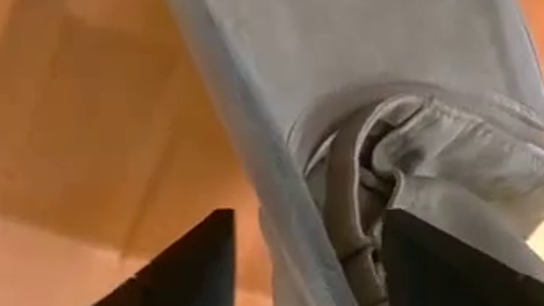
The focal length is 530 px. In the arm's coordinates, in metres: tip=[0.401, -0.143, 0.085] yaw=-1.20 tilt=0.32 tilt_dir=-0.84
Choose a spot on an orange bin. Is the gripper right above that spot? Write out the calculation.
Orange bin: at (28, 138)
Spot straight below the gripper: (318, 227)
Gap right in the picture ≈ -0.065 m
Gap up in the picture ≈ 0.002 m
Picture right, in the arm's axes = (cos(yaw), sin(yaw)) = (cos(-1.20), sin(-1.20)) = (0.362, -0.932)
Picture up, in the arm's axes = (-sin(yaw), cos(yaw)) = (0.932, 0.362)
Move = gap right × picture right + gap up × picture up = -0.065 × (0.362, -0.932) + 0.002 × (0.932, 0.362) = (-0.022, 0.061) m
Goal = tip + move = (0.401, -0.143) + (-0.022, 0.061) = (0.379, -0.082) m
Distance to move = √((-0.022)² + 0.061²) = 0.065 m
Lined up (within 0.02 m)? 0.065 ≥ 0.02, so no
